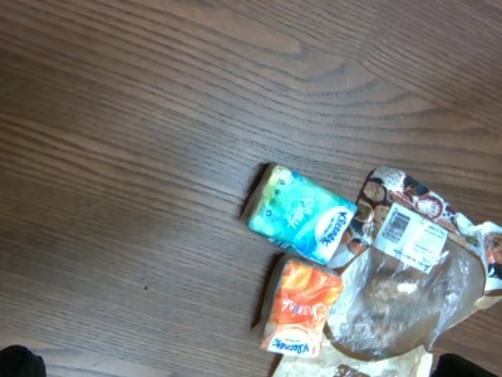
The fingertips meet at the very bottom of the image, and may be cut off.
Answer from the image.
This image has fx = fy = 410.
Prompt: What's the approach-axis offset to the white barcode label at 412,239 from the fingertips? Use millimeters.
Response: ~218 mm

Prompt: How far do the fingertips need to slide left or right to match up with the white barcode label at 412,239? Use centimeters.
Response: right 14.2 cm

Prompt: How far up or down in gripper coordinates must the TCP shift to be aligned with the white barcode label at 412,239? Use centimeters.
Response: down 7.9 cm

